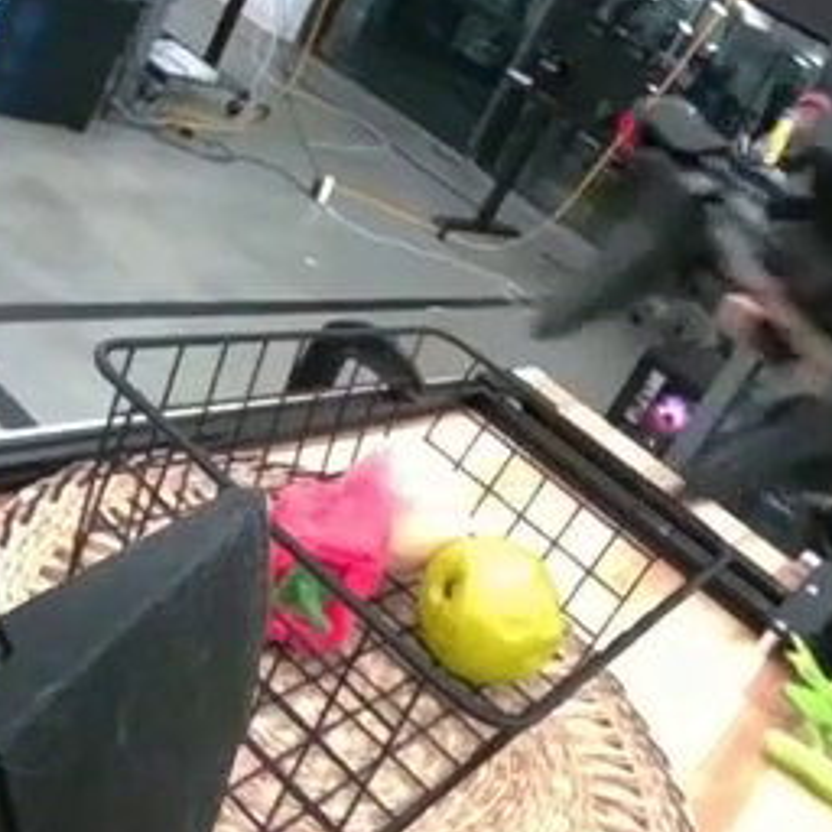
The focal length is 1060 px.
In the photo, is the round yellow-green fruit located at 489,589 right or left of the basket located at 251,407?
right
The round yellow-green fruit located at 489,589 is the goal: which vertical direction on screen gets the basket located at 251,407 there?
down
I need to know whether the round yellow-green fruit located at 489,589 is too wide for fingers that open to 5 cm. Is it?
yes
